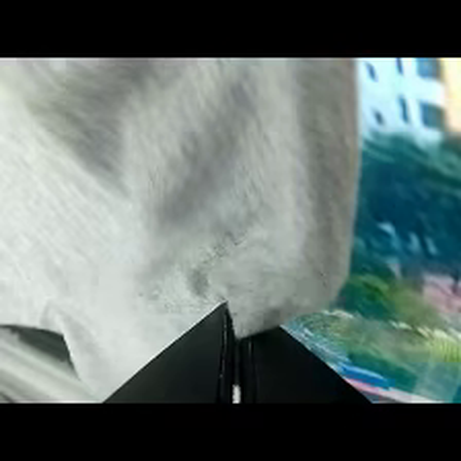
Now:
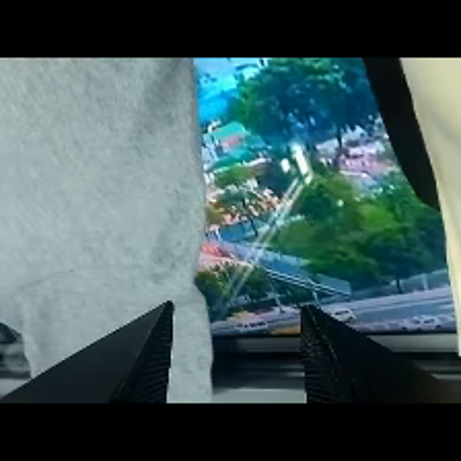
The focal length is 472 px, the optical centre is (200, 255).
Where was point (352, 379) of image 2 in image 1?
on the gripper
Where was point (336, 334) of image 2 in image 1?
on the gripper
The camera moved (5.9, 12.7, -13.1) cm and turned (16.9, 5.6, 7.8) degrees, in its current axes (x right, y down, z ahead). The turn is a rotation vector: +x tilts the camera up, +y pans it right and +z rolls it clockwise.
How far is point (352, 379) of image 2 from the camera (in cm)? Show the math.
In image 1: it moves with the camera, so can't triangulate
Depth by eye ≈ 13.4 cm
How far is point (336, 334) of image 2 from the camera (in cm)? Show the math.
In image 1: it moves with the camera, so can't triangulate
Depth by eye ≈ 14.7 cm
